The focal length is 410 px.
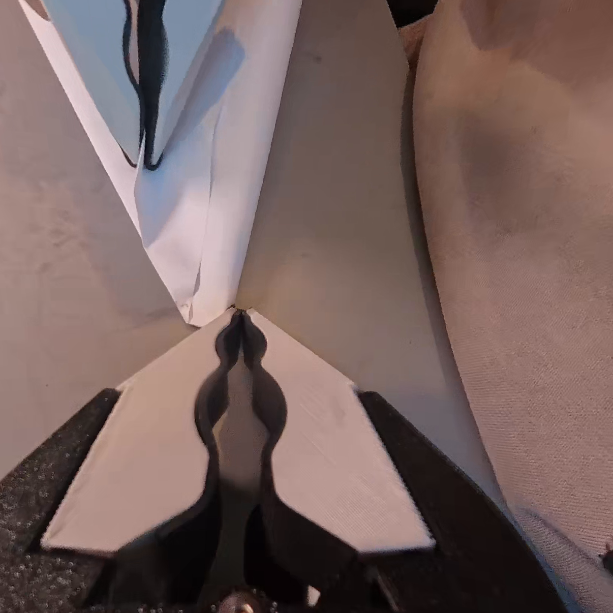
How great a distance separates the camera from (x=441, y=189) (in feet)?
0.609

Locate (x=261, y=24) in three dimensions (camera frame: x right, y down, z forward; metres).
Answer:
(-0.022, -0.117, 0.190)

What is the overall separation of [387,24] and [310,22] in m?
0.042

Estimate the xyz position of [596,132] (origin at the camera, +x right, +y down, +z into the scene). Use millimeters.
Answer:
(84, -50, 146)

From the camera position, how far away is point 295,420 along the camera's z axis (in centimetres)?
8.7

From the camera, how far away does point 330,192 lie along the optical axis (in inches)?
7.53

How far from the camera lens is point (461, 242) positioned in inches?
6.91

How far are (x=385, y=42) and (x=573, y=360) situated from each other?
182 millimetres

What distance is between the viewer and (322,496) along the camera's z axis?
0.070 metres

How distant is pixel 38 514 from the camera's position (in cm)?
5.9

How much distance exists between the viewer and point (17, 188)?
149 millimetres

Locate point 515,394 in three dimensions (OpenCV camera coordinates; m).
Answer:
(0.071, 0.032, 0.152)

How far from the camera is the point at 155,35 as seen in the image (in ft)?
0.454

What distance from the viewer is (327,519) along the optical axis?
6.5 cm
